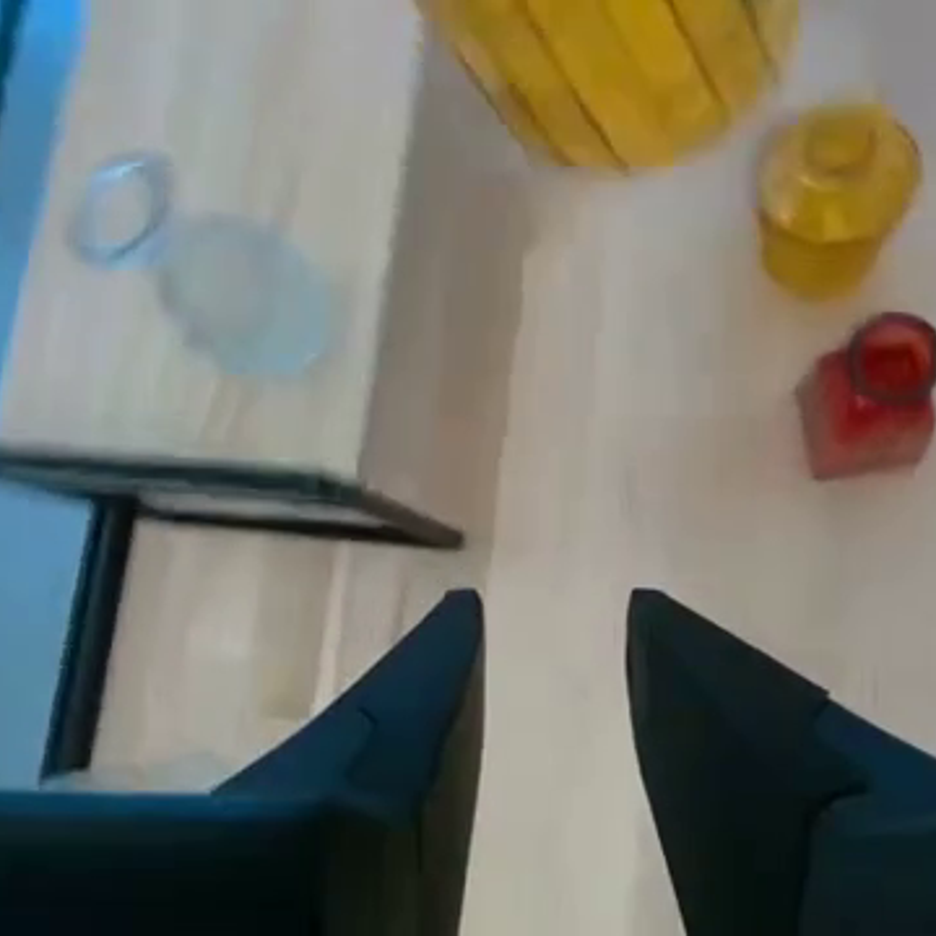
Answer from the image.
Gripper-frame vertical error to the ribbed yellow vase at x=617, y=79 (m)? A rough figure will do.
0.07 meters up relative to the gripper axis.
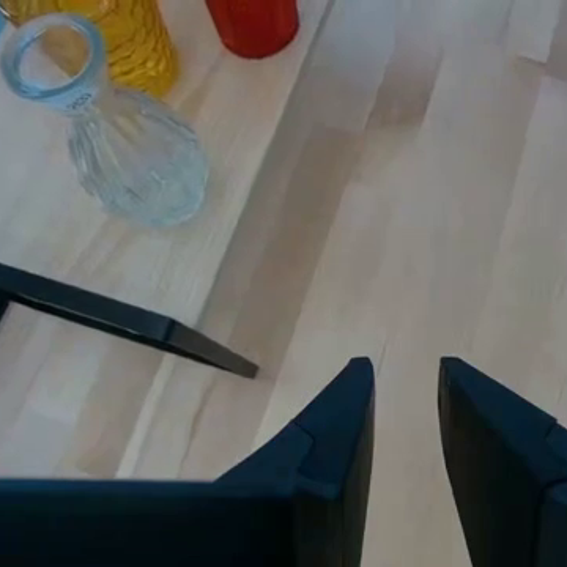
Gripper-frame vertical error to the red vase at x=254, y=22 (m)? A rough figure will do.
0.10 meters up relative to the gripper axis.
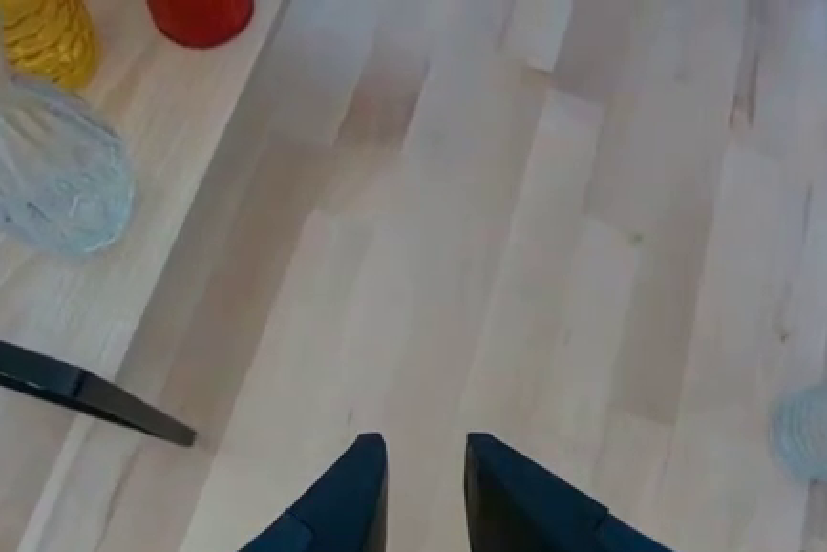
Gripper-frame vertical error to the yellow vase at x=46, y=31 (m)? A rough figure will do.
0.09 meters up relative to the gripper axis.
